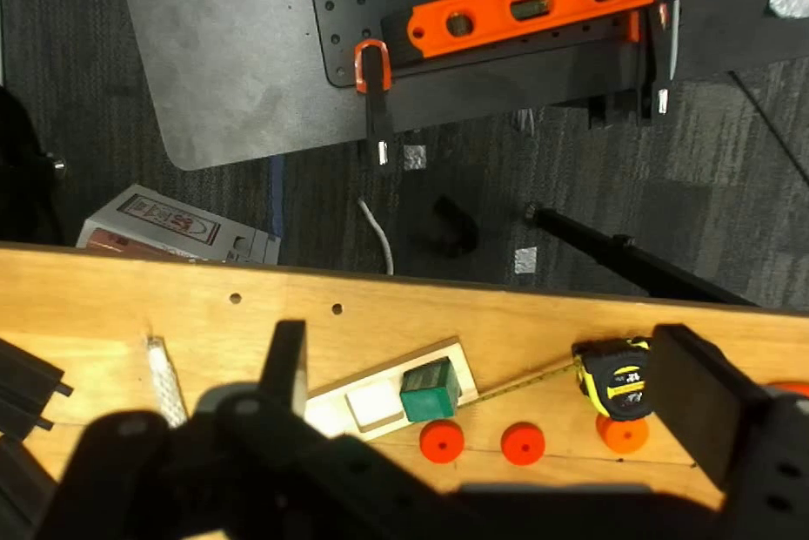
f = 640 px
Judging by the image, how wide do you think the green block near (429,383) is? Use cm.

About 4.7 cm.

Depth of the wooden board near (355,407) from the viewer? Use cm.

The depth is 52.9 cm.

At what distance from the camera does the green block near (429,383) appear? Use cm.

It's about 48.6 cm away.

